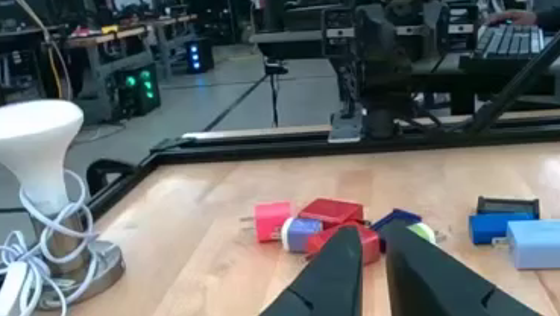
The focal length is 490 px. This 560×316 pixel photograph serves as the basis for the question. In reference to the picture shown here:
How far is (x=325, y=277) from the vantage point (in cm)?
7.9

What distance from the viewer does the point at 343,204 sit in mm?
502

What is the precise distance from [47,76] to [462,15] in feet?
14.60

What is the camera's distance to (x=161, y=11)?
5275 millimetres

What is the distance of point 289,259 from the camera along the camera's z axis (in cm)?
48.3

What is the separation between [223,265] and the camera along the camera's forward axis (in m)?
0.49

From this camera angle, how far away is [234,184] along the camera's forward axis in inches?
27.19

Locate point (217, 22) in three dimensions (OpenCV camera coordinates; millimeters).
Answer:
(-661, -1474, 5412)

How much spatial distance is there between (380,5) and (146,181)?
16.61 inches

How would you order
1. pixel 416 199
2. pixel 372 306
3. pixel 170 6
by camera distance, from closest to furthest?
pixel 372 306, pixel 416 199, pixel 170 6

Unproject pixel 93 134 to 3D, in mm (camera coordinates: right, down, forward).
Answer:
(-1537, -196, 4230)

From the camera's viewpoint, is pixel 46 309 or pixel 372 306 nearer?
pixel 372 306

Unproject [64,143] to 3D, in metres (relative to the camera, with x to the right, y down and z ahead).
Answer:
(-0.188, -0.013, 0.451)

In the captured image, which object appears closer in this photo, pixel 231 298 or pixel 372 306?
pixel 372 306

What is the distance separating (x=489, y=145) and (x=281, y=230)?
37.6 centimetres

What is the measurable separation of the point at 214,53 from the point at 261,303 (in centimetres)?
537.9

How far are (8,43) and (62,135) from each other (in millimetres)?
4223

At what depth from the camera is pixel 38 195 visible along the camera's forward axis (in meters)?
0.46

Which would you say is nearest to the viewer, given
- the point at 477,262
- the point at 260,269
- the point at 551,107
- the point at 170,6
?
the point at 477,262

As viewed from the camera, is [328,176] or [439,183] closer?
[439,183]

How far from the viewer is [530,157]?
2.098 ft

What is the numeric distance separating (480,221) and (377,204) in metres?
0.13

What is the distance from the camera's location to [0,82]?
13.614 feet
